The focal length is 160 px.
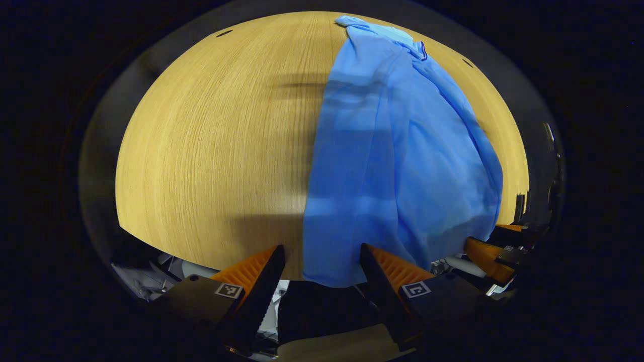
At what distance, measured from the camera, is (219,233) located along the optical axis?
5.33 inches

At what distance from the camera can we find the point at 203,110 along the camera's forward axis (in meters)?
0.141

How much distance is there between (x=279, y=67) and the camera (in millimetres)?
151

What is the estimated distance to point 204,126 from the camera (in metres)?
0.140

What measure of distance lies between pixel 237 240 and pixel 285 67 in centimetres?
24.1

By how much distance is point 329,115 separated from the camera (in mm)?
145

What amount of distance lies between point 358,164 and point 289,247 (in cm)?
10.8

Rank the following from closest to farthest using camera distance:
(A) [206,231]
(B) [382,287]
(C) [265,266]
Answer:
1. (B) [382,287]
2. (C) [265,266]
3. (A) [206,231]

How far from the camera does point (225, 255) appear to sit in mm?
134

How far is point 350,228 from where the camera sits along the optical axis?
0.133 metres

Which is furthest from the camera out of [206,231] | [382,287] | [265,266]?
[206,231]

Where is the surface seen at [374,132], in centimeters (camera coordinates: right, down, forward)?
(5.0, -5.7, 14.2)

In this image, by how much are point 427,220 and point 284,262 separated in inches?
6.06

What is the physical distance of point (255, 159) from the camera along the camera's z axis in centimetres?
14.2

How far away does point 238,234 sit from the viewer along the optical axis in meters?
0.137

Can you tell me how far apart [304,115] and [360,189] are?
3.91 inches

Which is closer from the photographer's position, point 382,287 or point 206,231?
point 382,287

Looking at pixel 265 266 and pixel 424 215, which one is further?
pixel 424 215

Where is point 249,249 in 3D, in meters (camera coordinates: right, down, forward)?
(-0.072, 0.072, 0.137)

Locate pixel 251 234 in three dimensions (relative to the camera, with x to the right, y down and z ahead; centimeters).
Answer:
(-6.9, 5.4, 13.8)

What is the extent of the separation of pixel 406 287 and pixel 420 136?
166mm

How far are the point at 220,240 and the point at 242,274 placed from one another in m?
0.071

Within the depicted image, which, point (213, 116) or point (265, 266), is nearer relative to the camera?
point (265, 266)
